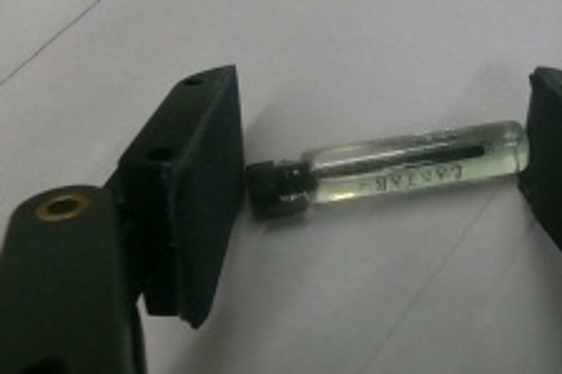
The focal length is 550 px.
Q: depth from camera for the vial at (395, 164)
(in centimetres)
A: Estimated at 10.1 cm.
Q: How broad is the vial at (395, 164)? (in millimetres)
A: It measures about 10 mm.
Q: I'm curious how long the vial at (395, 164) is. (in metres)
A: Around 0.051 m, longest side.
